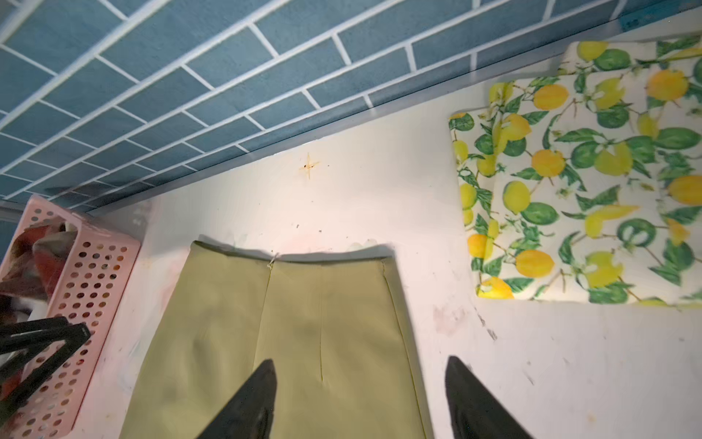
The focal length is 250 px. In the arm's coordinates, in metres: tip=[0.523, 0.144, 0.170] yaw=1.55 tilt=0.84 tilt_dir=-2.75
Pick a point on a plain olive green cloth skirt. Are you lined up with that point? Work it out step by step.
Plain olive green cloth skirt: at (320, 317)
Where the gripper would land if it went straight down: (421, 332)
Gap right in the image: about -0.107 m
Gap up in the image: about 0.011 m
Image right, in the arm's axes = (cos(yaw), sin(yaw)) = (cos(1.55), sin(1.55)) = (0.021, 1.000)
Image up, in the arm's axes = (-sin(yaw), cos(yaw)) = (-1.000, 0.021)
Move = gap right * image right + gap up * image up = -0.107 * (0.021, 1.000) + 0.011 * (-1.000, 0.021) = (-0.013, -0.107) m
Goal = tip + move = (0.523, 0.144) + (-0.013, -0.107) = (0.510, 0.037) m
Distance to move = sqrt((-0.013)^2 + (-0.107)^2) = 0.108 m
Lined up (within 0.02 m)? 0.108 >= 0.02, so no
